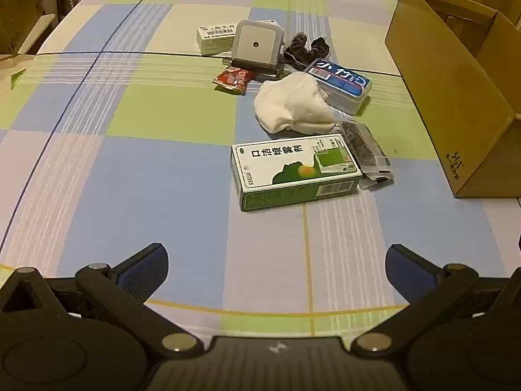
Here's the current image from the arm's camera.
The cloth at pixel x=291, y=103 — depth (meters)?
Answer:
0.350
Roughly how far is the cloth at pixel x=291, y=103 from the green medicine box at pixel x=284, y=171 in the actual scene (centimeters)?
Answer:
8.6
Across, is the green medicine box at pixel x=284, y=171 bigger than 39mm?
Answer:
yes
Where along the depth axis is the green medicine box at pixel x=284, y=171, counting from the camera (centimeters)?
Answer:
30.3
